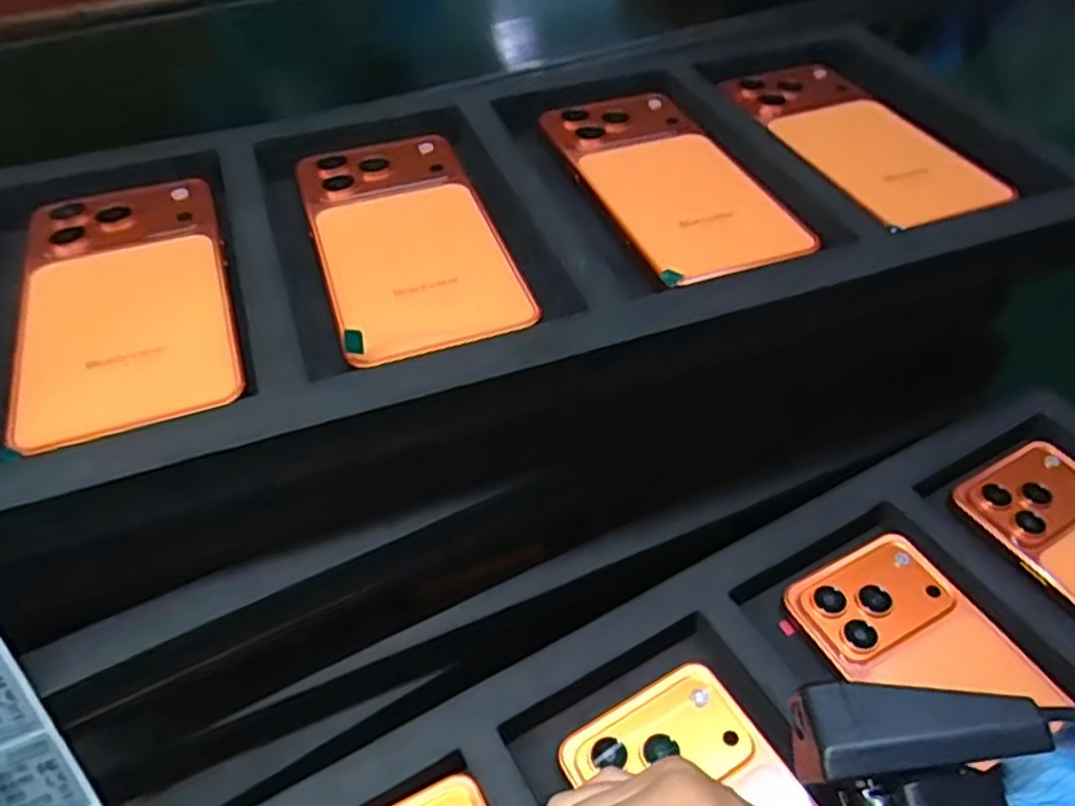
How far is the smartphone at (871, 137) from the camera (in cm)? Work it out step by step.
Opposite edges: (724, 84), (1016, 196)
Real size across the line of sight ~ 15.8 cm
Apparent size = sqrt((1016 - 724)**2 + (196 - 84)**2) = 313 px
Focal length ~ 750 px
Distance from the camera = focal length * real size / apparent size = 750 * 15.8 / 313 = 37.9 cm
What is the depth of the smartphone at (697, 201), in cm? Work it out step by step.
Opposite edges: (539, 119), (819, 245)
Real size across the line of sight ~ 14.4 cm
Apparent size = sqrt((819 - 539)**2 + (245 - 119)**2) = 307 px
Distance from the camera = focal length * real size / apparent size = 750 * 14.4 / 307 = 35.2 cm
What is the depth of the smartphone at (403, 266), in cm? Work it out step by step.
Opposite edges: (391, 141), (446, 348)
Real size across the line of sight ~ 9.3 cm
Apparent size = sqrt((446 - 391)**2 + (348 - 141)**2) = 214 px
Distance from the camera = focal length * real size / apparent size = 750 * 9.3 / 214 = 32.6 cm
